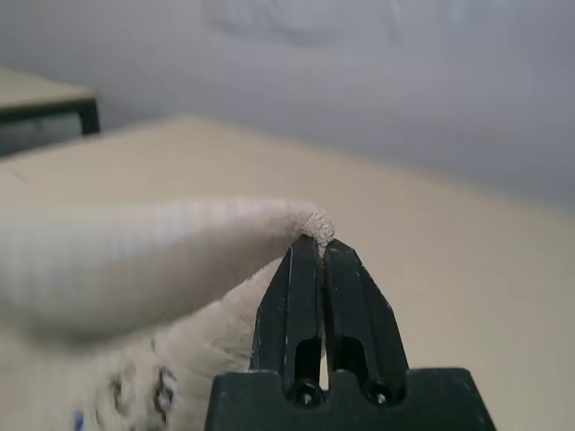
Looking through the camera, pixel (360, 245) is about 63.6 centimetres away.
Pixel (360, 245) and pixel (140, 204) are 39.7 centimetres apart.
The distance from pixel (482, 20) to pixel (510, 48) is 8.7 centimetres.
Along the camera's viewing axis, pixel (482, 20) is 81.8 centimetres out.
Pixel (54, 193) is at a depth of 64.9 centimetres.
